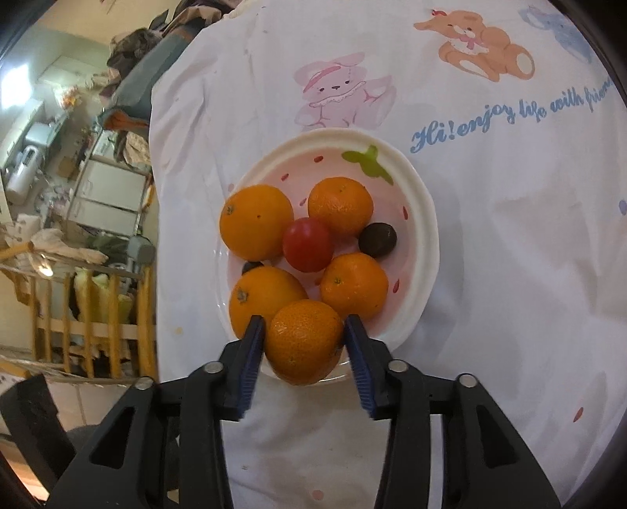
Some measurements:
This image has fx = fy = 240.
How far away does the wooden rail at [113, 329] sit from the point where this was shot?
[A] 45.0 inches
[B] 183.2 inches
[C] 90.8 inches

[A]

Depth reading at the mandarin at [305, 341]?
[A] 2.7 inches
[B] 1.9 inches
[C] 1.3 inches
[D] 3.9 inches

[D]

Estimate depth: the white strawberry-print plate at [425, 219].
[A] 7.2 inches
[B] 10.4 inches
[C] 4.9 inches

[C]

Depth to pixel [444, 130], please.
[A] 1.5 inches
[B] 5.2 inches
[C] 2.8 inches
[D] 9.8 inches

[B]

